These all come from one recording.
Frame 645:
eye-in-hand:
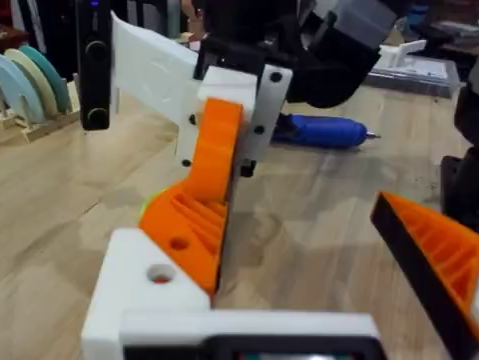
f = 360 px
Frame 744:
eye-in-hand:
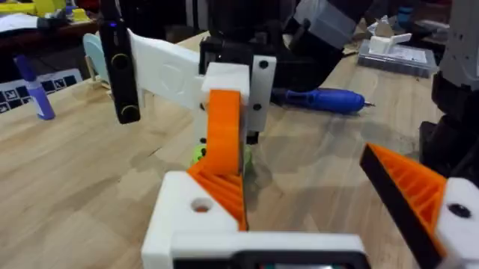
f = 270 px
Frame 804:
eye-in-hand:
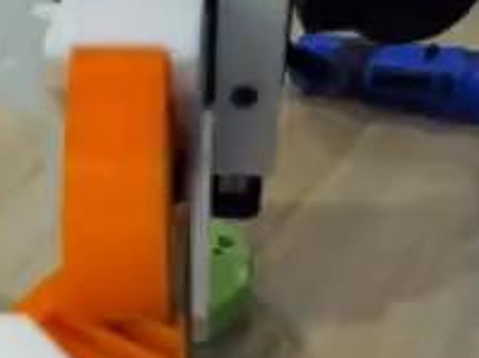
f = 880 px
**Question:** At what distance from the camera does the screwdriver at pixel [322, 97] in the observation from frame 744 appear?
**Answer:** The camera sees the screwdriver at pixel [322, 97] in the observation from frame 744 at a depth of 21.5 inches.

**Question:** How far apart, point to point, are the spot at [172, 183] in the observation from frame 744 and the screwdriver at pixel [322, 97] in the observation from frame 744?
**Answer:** Going straight from the spot at [172, 183] in the observation from frame 744 to the screwdriver at pixel [322, 97] in the observation from frame 744 covers 19.1 inches.

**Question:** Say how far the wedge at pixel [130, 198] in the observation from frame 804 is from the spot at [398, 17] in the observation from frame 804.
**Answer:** The wedge at pixel [130, 198] in the observation from frame 804 and the spot at [398, 17] in the observation from frame 804 are 7.9 inches apart.

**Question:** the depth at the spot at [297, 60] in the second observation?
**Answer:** The depth of the spot at [297, 60] in the second observation is 11.7 inches.

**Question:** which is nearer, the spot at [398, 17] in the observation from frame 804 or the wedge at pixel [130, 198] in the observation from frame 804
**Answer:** Out of the spot at [398, 17] in the observation from frame 804 and the wedge at pixel [130, 198] in the observation from frame 804, closest to the camera is the wedge at pixel [130, 198] in the observation from frame 804.

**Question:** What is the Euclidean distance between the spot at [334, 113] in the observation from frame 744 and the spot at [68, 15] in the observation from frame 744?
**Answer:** Straight-line distance, the spot at [334, 113] in the observation from frame 744 to the spot at [68, 15] in the observation from frame 744: 57.4 inches.

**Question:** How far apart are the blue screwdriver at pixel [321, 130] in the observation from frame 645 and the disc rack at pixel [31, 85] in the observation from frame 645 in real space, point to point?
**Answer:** The blue screwdriver at pixel [321, 130] in the observation from frame 645 and the disc rack at pixel [31, 85] in the observation from frame 645 are 17.0 inches apart.

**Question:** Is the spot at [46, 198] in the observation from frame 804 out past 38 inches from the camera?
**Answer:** no

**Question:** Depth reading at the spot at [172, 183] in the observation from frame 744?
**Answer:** In camera coordinates, the spot at [172, 183] in the observation from frame 744 has a depth of 4.6 inches.

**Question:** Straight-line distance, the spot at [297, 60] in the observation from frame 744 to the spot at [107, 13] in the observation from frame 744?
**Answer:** Measured in 3D, the distance from the spot at [297, 60] in the observation from frame 744 to the spot at [107, 13] in the observation from frame 744 is 7.8 inches.

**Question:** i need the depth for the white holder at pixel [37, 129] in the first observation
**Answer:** Looking through the camera, the white holder at pixel [37, 129] in the first observation is about 21.5 inches away.

